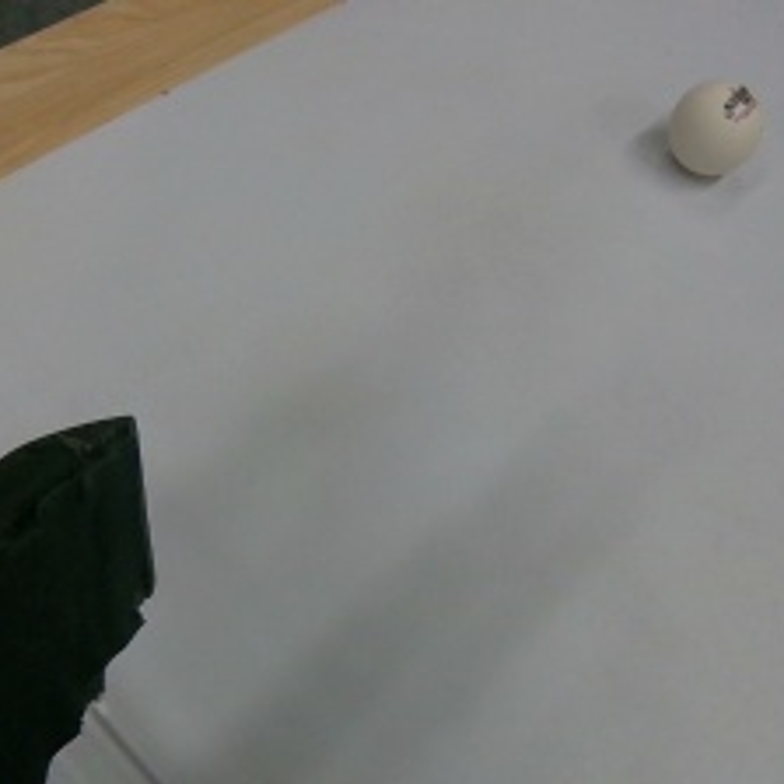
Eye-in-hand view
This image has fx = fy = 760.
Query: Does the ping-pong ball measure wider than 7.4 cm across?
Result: No.
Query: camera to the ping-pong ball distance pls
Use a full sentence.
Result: In camera coordinates, the ping-pong ball has a depth of 32 cm.
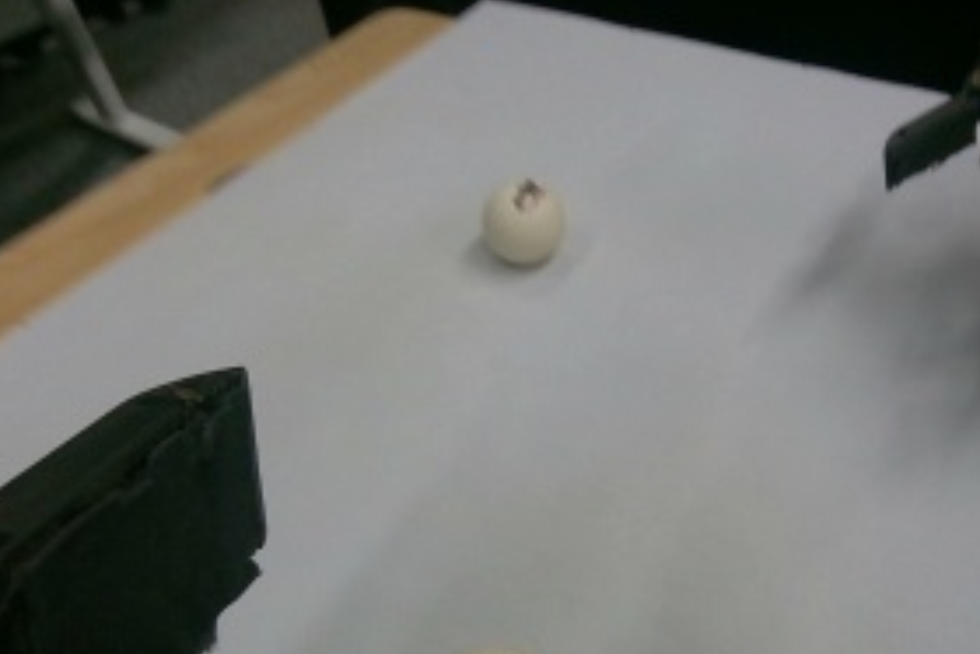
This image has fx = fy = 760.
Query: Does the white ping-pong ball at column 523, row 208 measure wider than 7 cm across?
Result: No.
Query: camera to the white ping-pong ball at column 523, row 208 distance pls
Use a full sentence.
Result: In camera coordinates, the white ping-pong ball at column 523, row 208 has a depth of 35 cm.
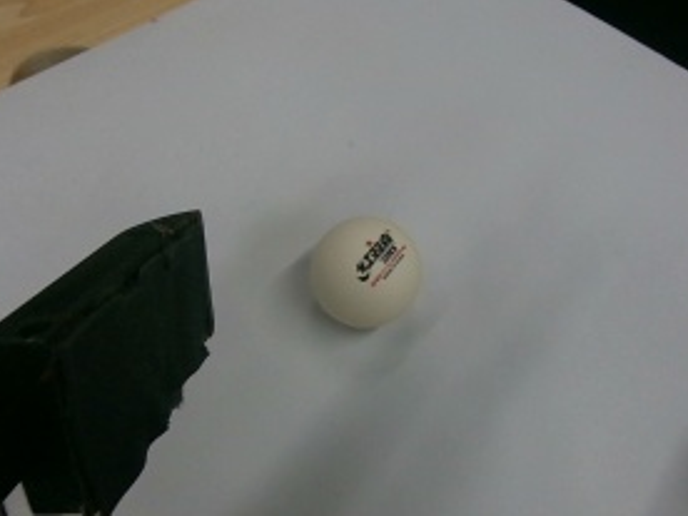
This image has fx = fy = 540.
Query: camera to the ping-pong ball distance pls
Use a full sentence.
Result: In camera coordinates, the ping-pong ball has a depth of 18 cm.
